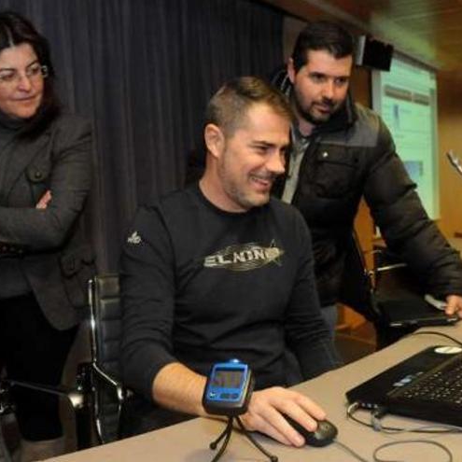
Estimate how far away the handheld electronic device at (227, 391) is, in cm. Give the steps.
Endpoints: (230, 359), (230, 417)
Actual size ≈ 9.0 cm
Apparent size = 417 − 359 = 58 px
Focal length ≈ 680 px
Distance = focal length × actual size ÷ apparent size = 680 × 9.0 ÷ 58 = 105.5 cm
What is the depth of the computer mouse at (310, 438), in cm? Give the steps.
Endpoints: (287, 421), (337, 428)
Actual size ≈ 8.3 cm
Apparent size = √((337 − 287)² + (428 − 421)²) = 50 px
Distance = focal length × actual size ÷ apparent size = 680 × 8.3 ÷ 50 = 112.9 cm
